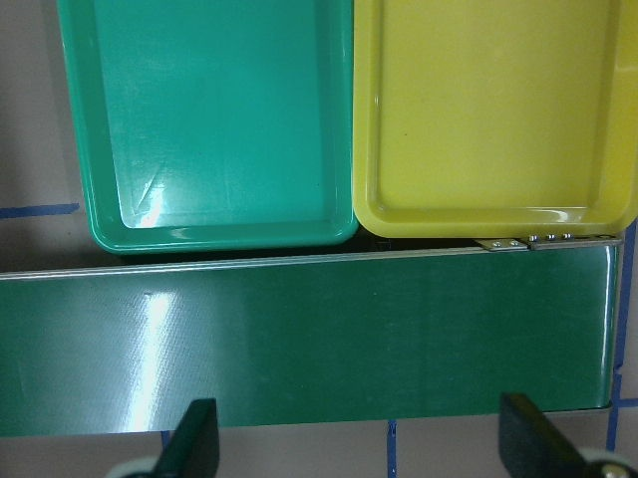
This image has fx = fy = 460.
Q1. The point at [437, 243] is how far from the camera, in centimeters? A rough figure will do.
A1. 43 centimeters

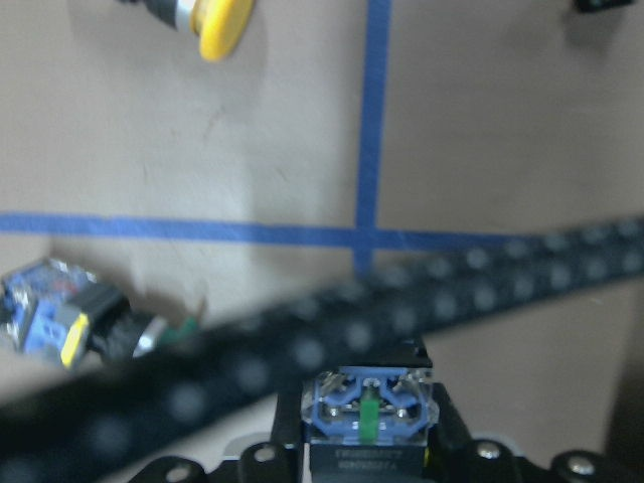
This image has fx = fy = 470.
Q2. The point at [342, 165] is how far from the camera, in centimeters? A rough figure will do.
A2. 21 centimeters

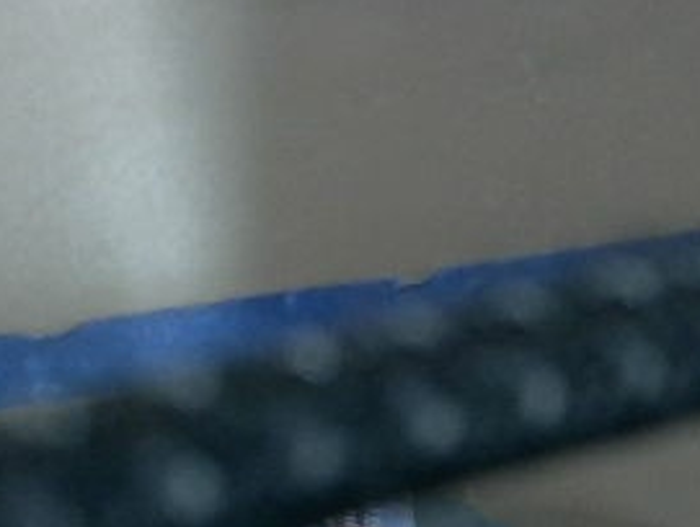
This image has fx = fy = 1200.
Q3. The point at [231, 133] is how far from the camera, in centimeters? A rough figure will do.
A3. 16 centimeters

